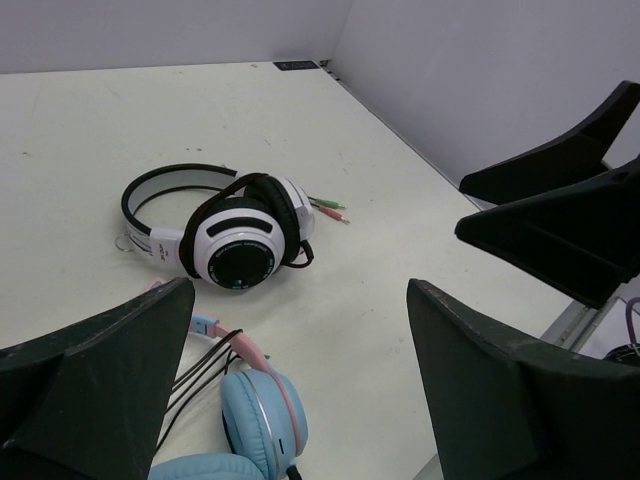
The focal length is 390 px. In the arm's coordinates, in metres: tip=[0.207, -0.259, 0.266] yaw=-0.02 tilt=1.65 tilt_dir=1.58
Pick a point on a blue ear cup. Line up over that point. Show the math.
Blue ear cup: at (254, 407)
Going straight down, the gripper lands at: (207, 465)
Offset right in the picture ≈ 0.020 m
Offset up in the picture ≈ 0.021 m
Picture right, in the arm's axes = (cos(yaw), sin(yaw)) = (cos(-0.02), sin(-0.02)) = (1.000, -0.020)
Picture up, in the arm's axes = (-sin(yaw), cos(yaw)) = (0.020, 1.000)
Move = offset right × picture right + offset up × picture up = 0.020 × (1.000, -0.020) + 0.021 × (0.020, 1.000) = (0.020, 0.021) m
New position = tip + move = (0.207, -0.259) + (0.020, 0.021) = (0.227, -0.238) m
Distance to move = √(0.020² + 0.021²) = 0.029 m
Lined up before moving (within 0.02 m)? 0.029 ≥ 0.02, so no
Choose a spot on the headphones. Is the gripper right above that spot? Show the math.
Headphones: at (252, 229)
Going straight down, the gripper lands at: (207, 465)
Offset right in the picture ≈ -0.005 m (measured in the arm's xy plane; from this camera angle, the point appears right of the landing spot)
Offset up in the picture ≈ 0.181 m
Picture right, in the arm's axes = (cos(yaw), sin(yaw)) = (cos(-0.02), sin(-0.02)) = (1.000, -0.020)
Picture up, in the arm's axes = (-sin(yaw), cos(yaw)) = (0.020, 1.000)
Move = offset right × picture right + offset up × picture up = -0.005 × (1.000, -0.020) + 0.181 × (0.020, 1.000) = (-0.001, 0.181) m
New position = tip + move = (0.207, -0.259) + (-0.001, 0.181) = (0.206, -0.078) m
Distance to move = √((-0.001)² + 0.181²) = 0.181 m
Lined up (within 0.02 m)? 0.181 ≥ 0.02, so no
